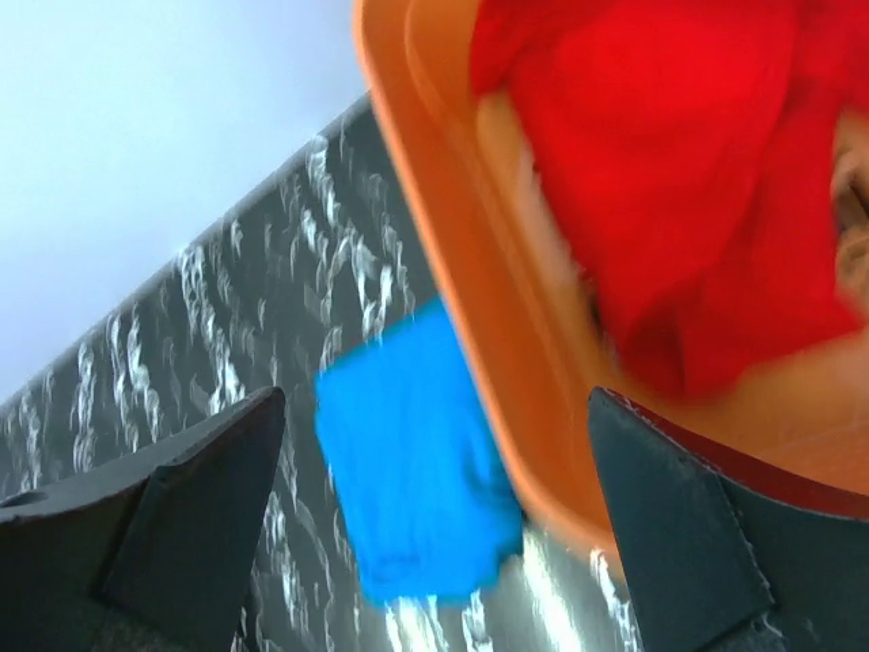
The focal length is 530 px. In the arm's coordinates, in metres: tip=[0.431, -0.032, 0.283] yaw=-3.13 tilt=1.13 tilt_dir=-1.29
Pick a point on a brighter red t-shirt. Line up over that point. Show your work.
Brighter red t-shirt: pixel (679, 189)
Going straight down, the gripper lands at: (622, 419)
Gap right in the image: about 0.057 m
Gap up in the image: about 0.130 m
Image right, in the arm's axes = (cos(yaw), sin(yaw)) = (cos(-3.13), sin(-3.13)) = (-1.000, -0.012)
Image up, in the arm's axes = (-sin(yaw), cos(yaw)) = (0.012, -1.000)
Move = gap right * image right + gap up * image up = 0.057 * (-1.000, -0.012) + 0.130 * (0.012, -1.000) = (-0.055, -0.131) m
Target = tip + move = (0.431, -0.032) + (-0.055, -0.131) = (0.376, -0.163) m
Length of the move = sqrt((-0.055)^2 + (-0.131)^2) = 0.142 m
Already lined up (within 0.02 m)? 0.142 >= 0.02, so no
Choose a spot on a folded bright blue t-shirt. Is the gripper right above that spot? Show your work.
Folded bright blue t-shirt: pixel (414, 469)
Going straight down, the gripper lands at: (622, 419)
Gap right in the image: about -0.147 m
Gap up in the image: about -0.035 m
Image right, in the arm's axes = (cos(yaw), sin(yaw)) = (cos(-3.13), sin(-3.13)) = (-1.000, -0.012)
Image up, in the arm's axes = (-sin(yaw), cos(yaw)) = (0.012, -1.000)
Move = gap right * image right + gap up * image up = -0.147 * (-1.000, -0.012) + (-0.035) * (0.012, -1.000) = (0.147, 0.037) m
Target = tip + move = (0.431, -0.032) + (0.147, 0.037) = (0.578, 0.005) m
Length of the move = sqrt(0.147^2 + 0.037^2) = 0.152 m
Lined up (within 0.02 m)? 0.152 >= 0.02, so no
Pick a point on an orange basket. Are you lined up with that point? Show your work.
Orange basket: pixel (475, 260)
Going straight down, the gripper lands at: (622, 419)
Gap right in the image: about -0.047 m
Gap up in the image: about 0.087 m
Image right, in the arm's axes = (cos(yaw), sin(yaw)) = (cos(-3.13), sin(-3.13)) = (-1.000, -0.012)
Image up, in the arm's axes = (-sin(yaw), cos(yaw)) = (0.012, -1.000)
Move = gap right * image right + gap up * image up = -0.047 * (-1.000, -0.012) + 0.087 * (0.012, -1.000) = (0.048, -0.086) m
Target = tip + move = (0.431, -0.032) + (0.048, -0.086) = (0.479, -0.118) m
Length of the move = sqrt(0.048^2 + (-0.086)^2) = 0.098 m
Lined up (within 0.02 m)? 0.098 >= 0.02, so no
